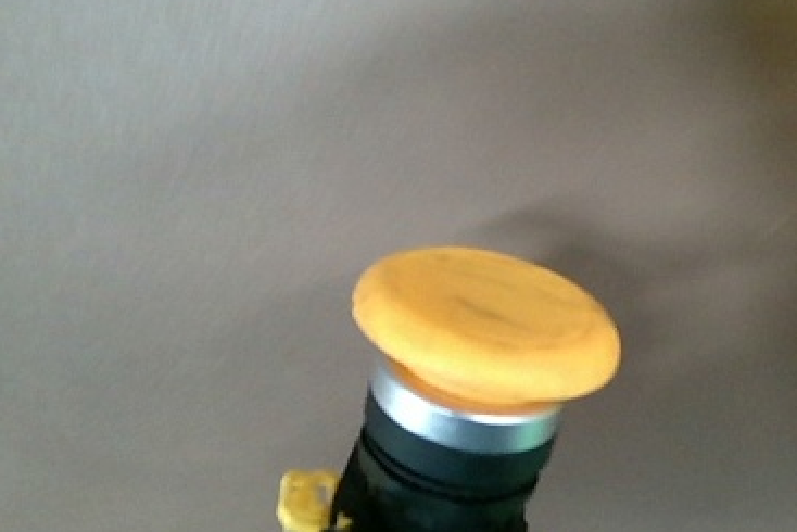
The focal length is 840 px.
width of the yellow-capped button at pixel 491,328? That'd be about 4 centimetres.
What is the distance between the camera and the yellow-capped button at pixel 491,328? Roughly 12 centimetres.
